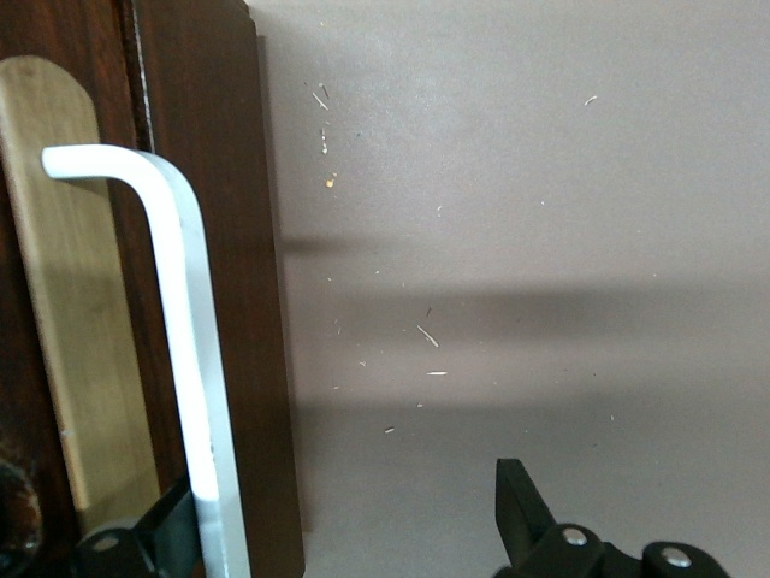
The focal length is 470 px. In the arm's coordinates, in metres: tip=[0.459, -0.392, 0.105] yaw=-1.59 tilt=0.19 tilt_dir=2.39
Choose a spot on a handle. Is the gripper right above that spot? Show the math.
Handle: at (166, 195)
Going straight down, the gripper lands at: (395, 356)
Error right in the image: about -0.038 m
Error up in the image: about 0.096 m
Image right, in the arm's axes = (cos(yaw), sin(yaw)) = (cos(-1.59), sin(-1.59)) = (-0.019, -1.000)
Image up, in the arm's axes = (-sin(yaw), cos(yaw)) = (1.000, -0.019)
Move = error right * image right + error up * image up = -0.038 * (-0.019, -1.000) + 0.096 * (1.000, -0.019) = (0.097, 0.036) m
Target = tip + move = (0.459, -0.392) + (0.097, 0.036) = (0.556, -0.356) m
Distance to move = sqrt(0.097^2 + 0.036^2) = 0.103 m
Lined up (within 0.02 m)? 0.103 >= 0.02, so no
